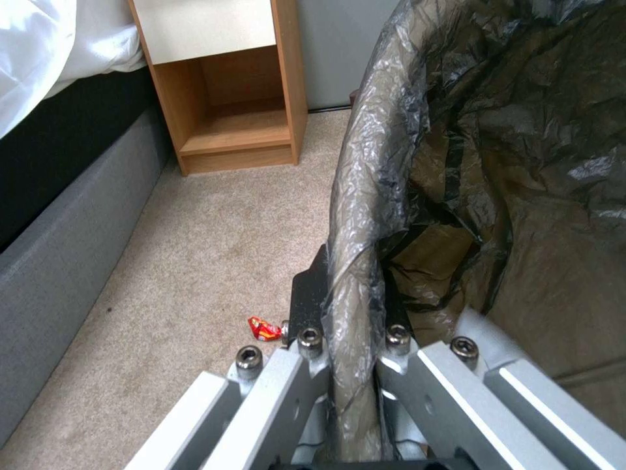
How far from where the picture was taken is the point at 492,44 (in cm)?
14.2

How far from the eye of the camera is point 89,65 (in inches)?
27.10

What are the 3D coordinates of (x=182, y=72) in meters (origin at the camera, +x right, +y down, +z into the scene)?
(-0.408, -0.392, 1.002)

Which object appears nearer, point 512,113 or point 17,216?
point 512,113

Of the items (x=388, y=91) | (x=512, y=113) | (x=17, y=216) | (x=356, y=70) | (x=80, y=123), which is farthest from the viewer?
(x=356, y=70)

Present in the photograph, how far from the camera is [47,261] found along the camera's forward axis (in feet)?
1.919

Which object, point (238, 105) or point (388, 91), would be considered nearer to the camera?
point (388, 91)

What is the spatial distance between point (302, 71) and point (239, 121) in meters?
0.259

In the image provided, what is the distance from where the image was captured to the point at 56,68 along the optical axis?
544 mm

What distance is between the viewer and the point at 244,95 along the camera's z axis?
3.866 feet

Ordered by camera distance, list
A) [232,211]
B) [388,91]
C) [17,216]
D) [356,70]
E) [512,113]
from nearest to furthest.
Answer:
[388,91] → [512,113] → [17,216] → [232,211] → [356,70]

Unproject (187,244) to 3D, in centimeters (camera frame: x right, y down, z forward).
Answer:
(-31.0, 1.2, 79.2)

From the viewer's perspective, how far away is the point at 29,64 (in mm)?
516

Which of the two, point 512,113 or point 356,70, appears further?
point 356,70

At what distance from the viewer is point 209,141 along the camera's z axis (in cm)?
99.7

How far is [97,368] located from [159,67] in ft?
2.006

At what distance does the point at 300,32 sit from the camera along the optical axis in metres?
1.091

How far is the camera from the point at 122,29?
0.805m

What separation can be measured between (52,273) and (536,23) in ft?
2.477

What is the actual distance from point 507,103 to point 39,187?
760 mm

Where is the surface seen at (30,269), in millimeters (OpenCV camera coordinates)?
(-494, 41, 553)

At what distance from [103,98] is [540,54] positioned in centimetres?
88.2

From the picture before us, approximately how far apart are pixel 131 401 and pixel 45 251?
0.267 meters
